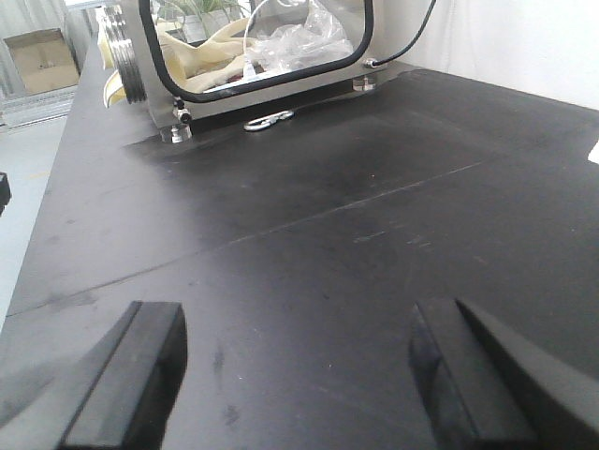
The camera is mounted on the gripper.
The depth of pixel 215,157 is 72.2 centimeters.
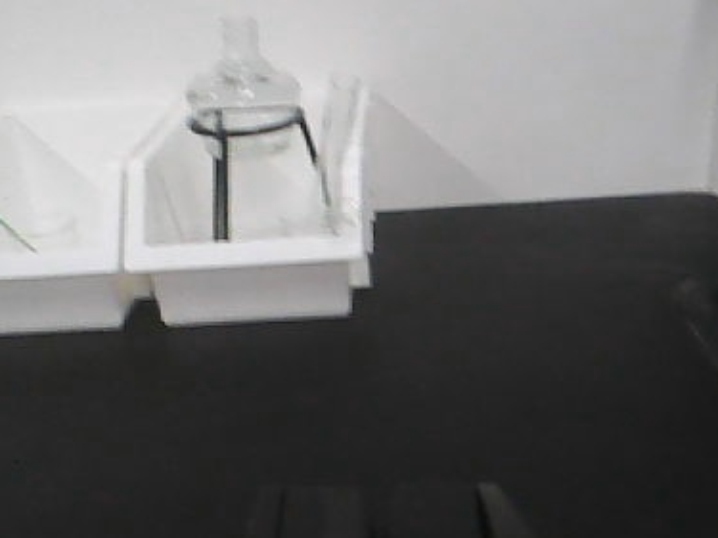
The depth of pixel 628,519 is 42.9 centimeters.
